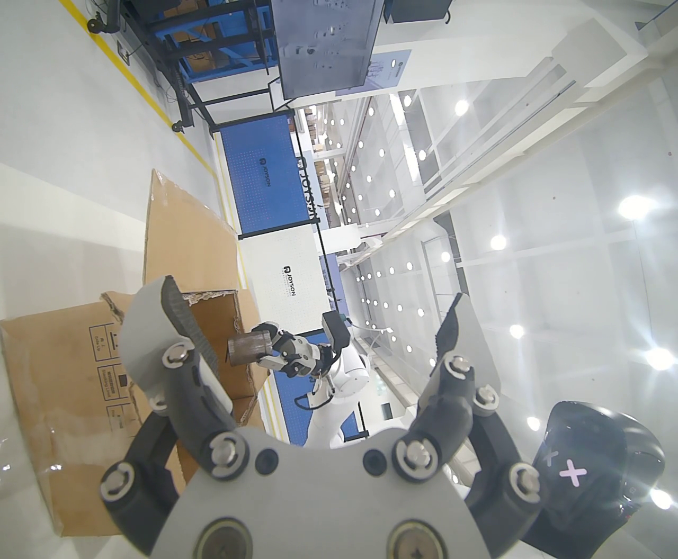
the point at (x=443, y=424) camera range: 6 cm.
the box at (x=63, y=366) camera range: 23 cm.
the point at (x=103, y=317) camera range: 23 cm.
